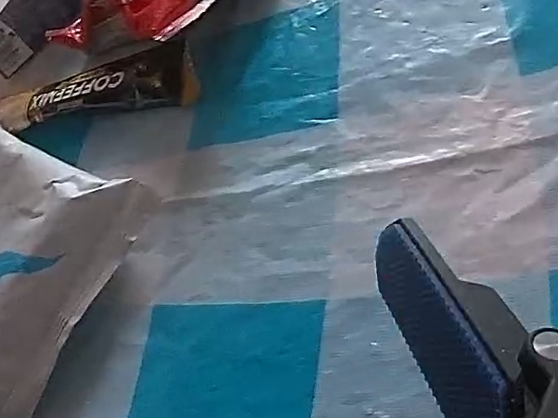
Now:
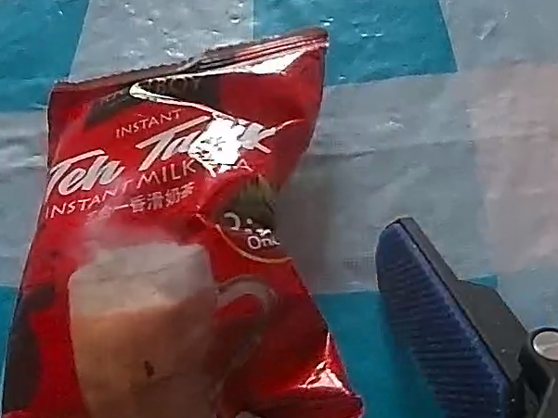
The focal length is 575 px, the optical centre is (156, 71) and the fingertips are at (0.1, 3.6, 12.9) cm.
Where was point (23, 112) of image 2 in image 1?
[301, 130]
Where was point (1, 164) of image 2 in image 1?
[287, 183]
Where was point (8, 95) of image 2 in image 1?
[281, 115]
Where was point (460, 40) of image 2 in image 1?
out of view
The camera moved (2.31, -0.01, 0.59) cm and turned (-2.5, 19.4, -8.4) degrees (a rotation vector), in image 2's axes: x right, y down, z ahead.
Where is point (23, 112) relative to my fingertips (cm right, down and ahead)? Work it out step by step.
Match in image 1: (301, 130)
Lens distortion: too large to triangulate
Depth ~ 17.5 cm
Right of the camera = (x - centre x) * depth / focal length = (23 - 156) * 17.5 / 575 = -4.0 cm
Down from the camera = (y - centre y) * depth / focal length = (112 - 71) * 17.5 / 575 = 1.2 cm
From the fingertips = (right, down, depth) - fingertips = (-4.0, 1.2, 17.5) - (0.1, 3.6, 12.9) = (-4.1, -2.4, 4.6) cm
Between the fingers? no
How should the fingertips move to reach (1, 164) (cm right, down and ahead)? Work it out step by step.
Match in image 1: (287, 183)
Lens distortion: too large to triangulate
Depth ~ 16.5 cm
Right of the camera ~ -4.6 cm
Down from the camera ~ 2.8 cm
From the fingertips = (right, down, depth) - fingertips = (-4.6, 2.8, 16.5) - (0.1, 3.6, 12.9) = (-4.7, -0.8, 3.6) cm
Between the fingers? no
